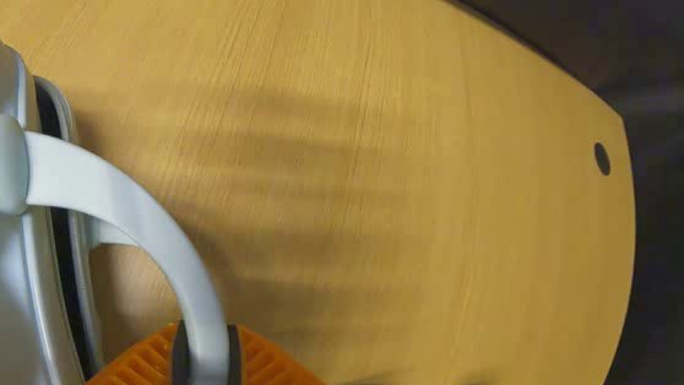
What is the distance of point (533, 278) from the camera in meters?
0.308

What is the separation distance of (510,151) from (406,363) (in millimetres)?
208

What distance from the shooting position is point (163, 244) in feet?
0.376

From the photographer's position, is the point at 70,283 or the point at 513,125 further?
the point at 513,125

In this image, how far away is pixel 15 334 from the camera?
0.081 metres

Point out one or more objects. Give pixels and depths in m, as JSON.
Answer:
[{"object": "wooden table", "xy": [364, 128], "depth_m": 0.256}]

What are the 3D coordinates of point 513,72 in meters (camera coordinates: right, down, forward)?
(0.182, -0.128, 0.357)

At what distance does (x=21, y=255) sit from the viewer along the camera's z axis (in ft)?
0.294

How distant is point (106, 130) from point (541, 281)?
361 millimetres

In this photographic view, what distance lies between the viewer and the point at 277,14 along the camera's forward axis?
0.252 meters

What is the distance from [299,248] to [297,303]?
0.035 meters

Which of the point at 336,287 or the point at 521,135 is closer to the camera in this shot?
the point at 336,287

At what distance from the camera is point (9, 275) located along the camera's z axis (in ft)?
0.276

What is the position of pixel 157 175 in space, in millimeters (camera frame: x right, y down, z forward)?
(-97, -10, 191)

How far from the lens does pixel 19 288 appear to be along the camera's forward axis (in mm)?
86

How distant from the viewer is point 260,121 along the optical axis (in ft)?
0.739

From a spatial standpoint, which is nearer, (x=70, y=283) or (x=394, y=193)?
(x=70, y=283)

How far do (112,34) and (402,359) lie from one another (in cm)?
29.9
